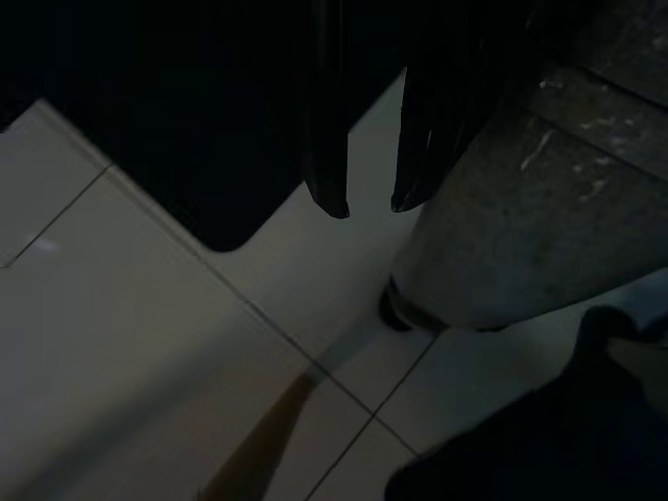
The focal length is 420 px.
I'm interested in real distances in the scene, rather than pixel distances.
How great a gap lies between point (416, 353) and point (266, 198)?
34.6 centimetres

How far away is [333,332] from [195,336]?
0.215 meters

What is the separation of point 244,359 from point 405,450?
0.275m

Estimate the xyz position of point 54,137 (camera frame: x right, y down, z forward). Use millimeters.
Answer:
(-491, -210, 721)

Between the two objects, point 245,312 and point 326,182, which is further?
point 245,312

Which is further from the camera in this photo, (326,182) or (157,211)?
(157,211)

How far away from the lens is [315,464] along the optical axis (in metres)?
0.602

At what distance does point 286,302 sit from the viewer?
0.652 m

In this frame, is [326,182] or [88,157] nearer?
[326,182]

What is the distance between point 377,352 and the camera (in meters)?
0.633

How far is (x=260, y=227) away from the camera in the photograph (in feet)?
2.232

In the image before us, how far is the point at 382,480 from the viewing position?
0.594m

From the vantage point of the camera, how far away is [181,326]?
0.648 meters

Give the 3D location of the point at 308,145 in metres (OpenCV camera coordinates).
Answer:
(-0.005, -0.021, 0.079)

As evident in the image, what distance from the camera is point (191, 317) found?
650 mm

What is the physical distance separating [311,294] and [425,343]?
0.626ft

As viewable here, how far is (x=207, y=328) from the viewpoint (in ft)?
2.119

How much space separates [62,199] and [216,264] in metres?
0.293

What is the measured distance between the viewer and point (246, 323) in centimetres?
64.7

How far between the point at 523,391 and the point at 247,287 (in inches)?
17.72

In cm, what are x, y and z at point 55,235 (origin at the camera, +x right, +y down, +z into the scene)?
(-46.2, -3.5, 68.1)
